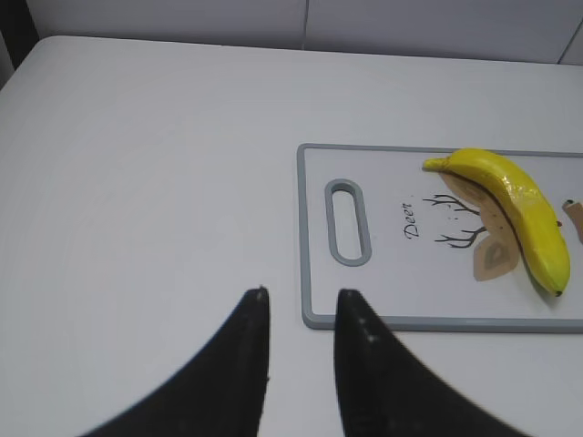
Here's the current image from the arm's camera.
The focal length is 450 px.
(1) Estimate how far from the lens point (342, 110) is.
(A) 34.7 inches
(B) 22.9 inches
(C) 52.6 inches
Solution: (B) 22.9 inches
(2) Estimate how far from the lens point (293, 113) is.
(A) 7.7 inches
(B) 4.5 inches
(C) 22.6 inches
(D) 13.2 inches
Solution: (C) 22.6 inches
(3) Estimate how far from the lens point (336, 26) is.
(A) 14.0 inches
(B) 26.9 inches
(C) 7.3 inches
Solution: (B) 26.9 inches
(4) Estimate how far from the lens point (432, 365) is.
(A) 8.4 inches
(B) 2.9 inches
(C) 4.9 inches
(D) 14.3 inches
Solution: (D) 14.3 inches
(5) Estimate how far from the lens point (296, 269) is.
(A) 9.8 inches
(B) 16.3 inches
Solution: (B) 16.3 inches
(6) Estimate how far from the lens point (38, 301) is.
(A) 8.0 inches
(B) 14.9 inches
(C) 4.3 inches
Solution: (B) 14.9 inches
(7) Work out how far point (296, 269) is from point (336, 26).
(A) 17.0 inches
(B) 24.8 inches
Solution: (A) 17.0 inches
(8) does point (547, 88) sit further than 54 inches away from the lens
(A) No
(B) Yes
Solution: (A) No
